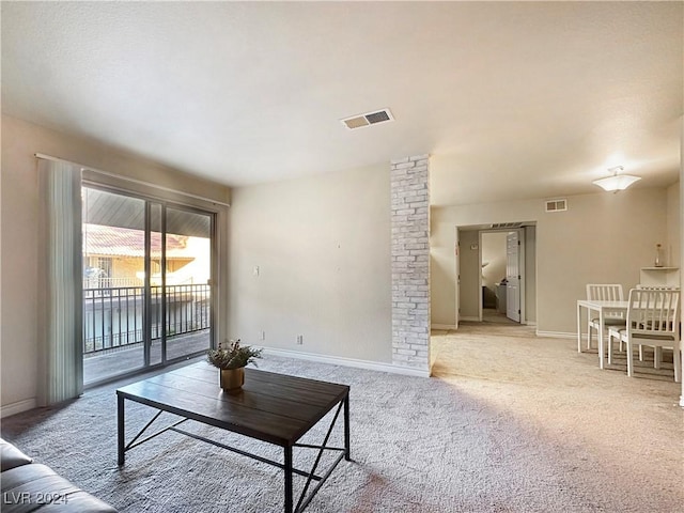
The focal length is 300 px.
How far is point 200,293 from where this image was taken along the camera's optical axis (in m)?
4.66

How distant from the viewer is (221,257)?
4.78m

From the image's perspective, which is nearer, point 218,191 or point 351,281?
point 351,281

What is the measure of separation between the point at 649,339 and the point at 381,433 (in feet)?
10.9

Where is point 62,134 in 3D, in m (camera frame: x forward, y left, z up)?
(2.95, 2.70, 1.18)

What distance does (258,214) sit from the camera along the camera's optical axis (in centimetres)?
469

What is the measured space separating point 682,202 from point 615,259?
2.88 meters

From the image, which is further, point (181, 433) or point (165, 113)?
point (165, 113)

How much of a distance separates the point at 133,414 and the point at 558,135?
15.3ft

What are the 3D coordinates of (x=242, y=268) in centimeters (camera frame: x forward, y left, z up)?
(477, 156, -19)

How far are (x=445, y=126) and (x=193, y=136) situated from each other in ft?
8.03

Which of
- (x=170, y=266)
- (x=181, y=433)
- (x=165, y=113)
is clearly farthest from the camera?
(x=170, y=266)

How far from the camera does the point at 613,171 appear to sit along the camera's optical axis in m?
4.11

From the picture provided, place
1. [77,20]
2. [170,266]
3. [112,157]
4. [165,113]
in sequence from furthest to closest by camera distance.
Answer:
[170,266] > [112,157] > [165,113] > [77,20]

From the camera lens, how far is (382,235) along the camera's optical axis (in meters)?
3.81

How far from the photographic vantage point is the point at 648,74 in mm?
2047

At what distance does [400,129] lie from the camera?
2.91 meters

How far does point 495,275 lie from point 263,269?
7435 millimetres

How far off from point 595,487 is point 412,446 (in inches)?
40.2

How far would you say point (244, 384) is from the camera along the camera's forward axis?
2023 millimetres

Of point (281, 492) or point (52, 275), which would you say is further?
point (52, 275)

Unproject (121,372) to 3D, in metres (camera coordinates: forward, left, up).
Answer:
(3.52, 2.55, -1.34)

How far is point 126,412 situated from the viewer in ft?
8.61
